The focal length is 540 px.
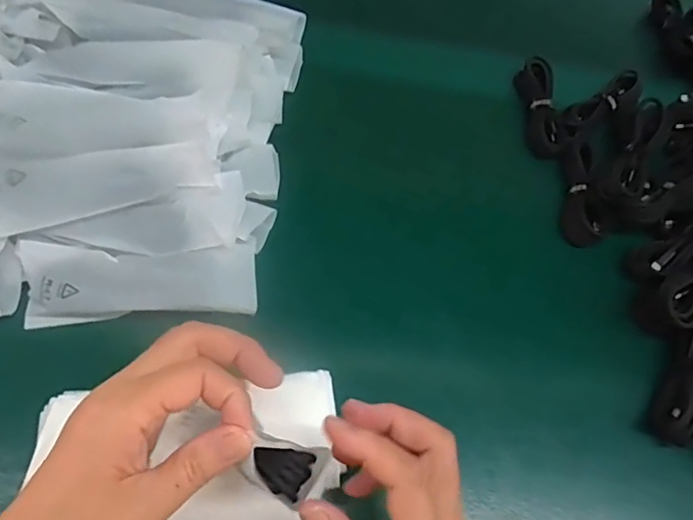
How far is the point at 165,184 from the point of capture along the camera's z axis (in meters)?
0.370

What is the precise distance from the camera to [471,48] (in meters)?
0.554

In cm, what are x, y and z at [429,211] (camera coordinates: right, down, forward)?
(7.3, -4.3, 46.9)

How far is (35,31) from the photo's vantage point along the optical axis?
0.418m

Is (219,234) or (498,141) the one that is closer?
(219,234)

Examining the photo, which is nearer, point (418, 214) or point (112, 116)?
point (112, 116)

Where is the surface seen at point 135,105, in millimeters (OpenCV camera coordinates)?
(-140, -103, 362)

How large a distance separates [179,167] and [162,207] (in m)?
0.033

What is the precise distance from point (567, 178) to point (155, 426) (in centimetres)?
40.1

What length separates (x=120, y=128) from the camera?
1.189ft

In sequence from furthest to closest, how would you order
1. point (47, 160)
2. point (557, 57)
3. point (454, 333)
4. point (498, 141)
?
point (557, 57) > point (498, 141) > point (454, 333) > point (47, 160)

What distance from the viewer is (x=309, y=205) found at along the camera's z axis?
48.4 centimetres

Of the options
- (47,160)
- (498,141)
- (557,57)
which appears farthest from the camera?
(557,57)

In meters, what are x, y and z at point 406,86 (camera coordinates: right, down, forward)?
(0.059, -0.170, 0.522)

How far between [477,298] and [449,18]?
318 millimetres

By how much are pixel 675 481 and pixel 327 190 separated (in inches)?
14.04

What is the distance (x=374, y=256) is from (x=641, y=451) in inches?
10.06

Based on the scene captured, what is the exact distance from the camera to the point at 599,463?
37.8 centimetres

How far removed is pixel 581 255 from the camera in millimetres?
463

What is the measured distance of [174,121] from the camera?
0.358m

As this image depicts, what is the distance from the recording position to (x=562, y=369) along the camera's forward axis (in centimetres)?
40.3

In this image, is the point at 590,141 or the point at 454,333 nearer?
the point at 454,333

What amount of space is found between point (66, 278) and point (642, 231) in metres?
0.453
